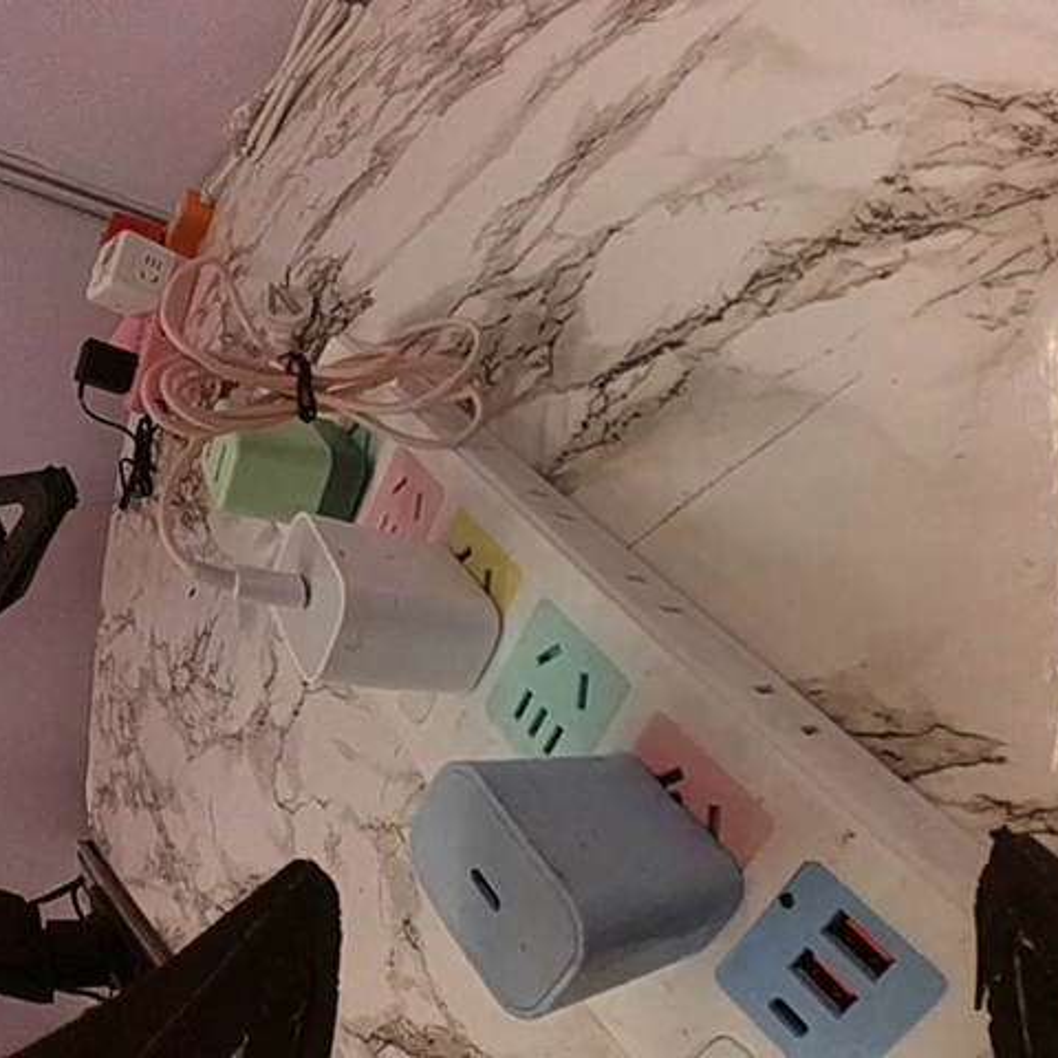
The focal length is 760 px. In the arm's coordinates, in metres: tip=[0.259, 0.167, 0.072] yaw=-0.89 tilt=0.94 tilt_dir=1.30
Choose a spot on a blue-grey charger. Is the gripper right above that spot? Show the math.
Blue-grey charger: at (583, 871)
Going straight down, the gripper lands at: (784, 865)
Gap right in the image ≈ -0.016 m
Gap up in the image ≈ 0.003 m
Image right, in the arm's axes = (cos(yaw), sin(yaw)) = (cos(-0.89), sin(-0.89)) = (0.629, -0.777)
Image up, in the arm's axes = (-sin(yaw), cos(yaw)) = (0.777, 0.629)
Move = gap right × image right + gap up × image up = -0.016 × (0.629, -0.777) + 0.003 × (0.777, 0.629) = (-0.008, 0.014) m
Goal = tip + move = (0.259, 0.167) + (-0.008, 0.014) = (0.251, 0.181) m
Distance to move = √((-0.008)² + 0.014²) = 0.016 m
Lined up (within 0.02 m)? 0.016 < 0.02, so yes
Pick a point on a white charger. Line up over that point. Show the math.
White charger: at (397, 607)
Going straight down, the gripper lands at: (784, 865)
Gap right in the image ≈ -0.075 m
Gap up in the image ≈ 0.050 m
Image right, in the arm's axes = (cos(yaw), sin(yaw)) = (cos(-0.89), sin(-0.89)) = (0.629, -0.777)
Image up, in the arm's axes = (-sin(yaw), cos(yaw)) = (0.777, 0.629)
Move = gap right × image right + gap up × image up = -0.075 × (0.629, -0.777) + 0.050 × (0.777, 0.629) = (-0.008, 0.090) m
Goal = tip + move = (0.259, 0.167) + (-0.008, 0.090) = (0.251, 0.257) m
Distance to move = √((-0.008)² + 0.090²) = 0.090 m
Lined up to begin with (within 0.02 m)? 0.090 ≥ 0.02, so no
